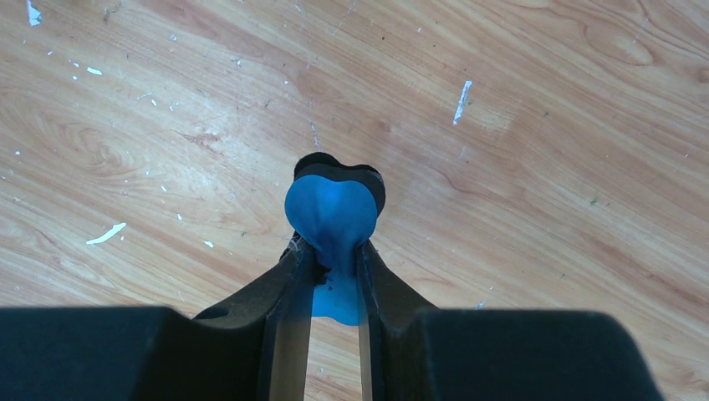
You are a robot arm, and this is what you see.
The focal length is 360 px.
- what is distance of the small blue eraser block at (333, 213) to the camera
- 12.4 cm
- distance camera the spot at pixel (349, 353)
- 26.7 cm
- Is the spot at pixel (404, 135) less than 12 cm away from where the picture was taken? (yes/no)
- No
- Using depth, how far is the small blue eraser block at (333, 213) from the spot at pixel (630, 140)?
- 20.0 cm
